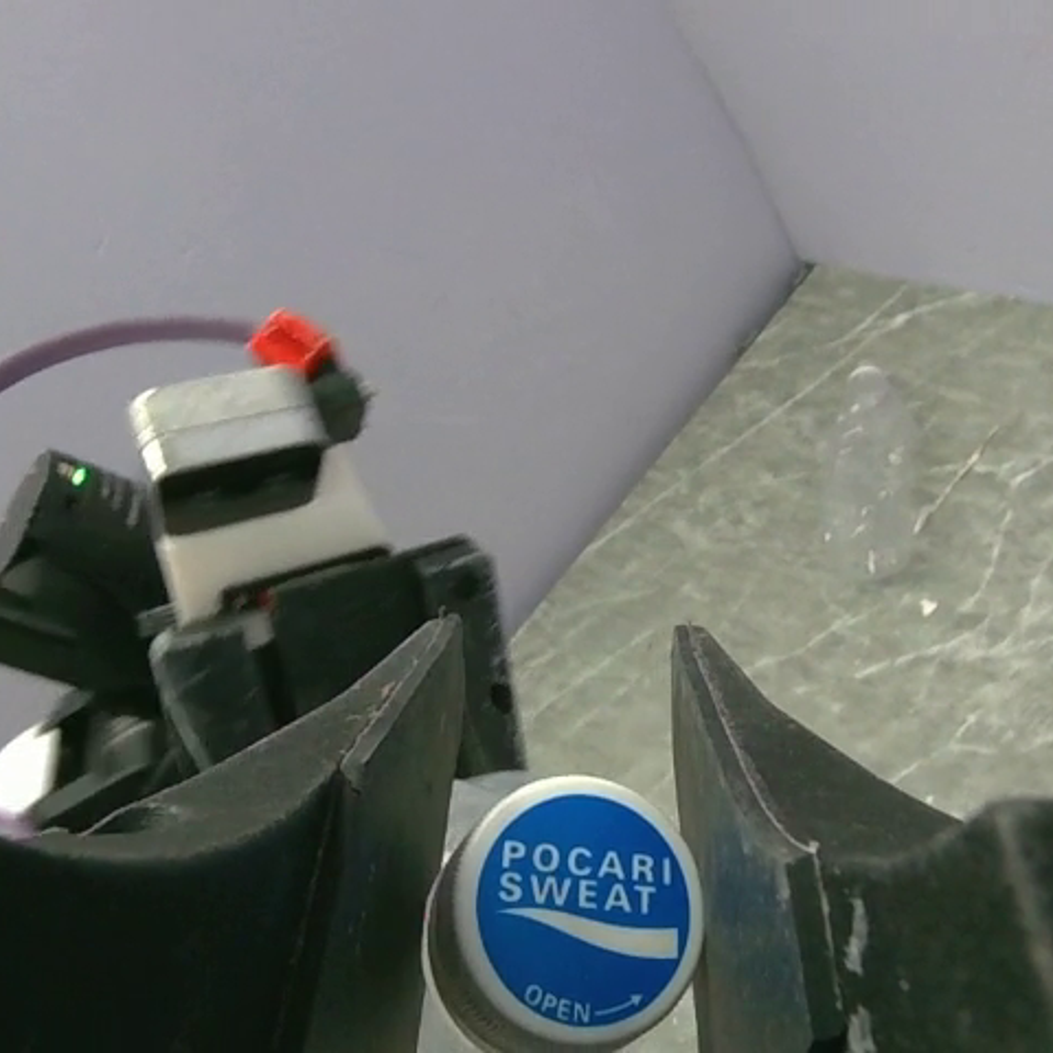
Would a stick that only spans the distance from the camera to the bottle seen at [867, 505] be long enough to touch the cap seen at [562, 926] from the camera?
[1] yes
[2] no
1
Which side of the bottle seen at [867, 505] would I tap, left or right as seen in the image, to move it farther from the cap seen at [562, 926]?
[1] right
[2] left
2
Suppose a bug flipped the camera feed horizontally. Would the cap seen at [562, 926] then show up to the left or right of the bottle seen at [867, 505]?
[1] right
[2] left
1
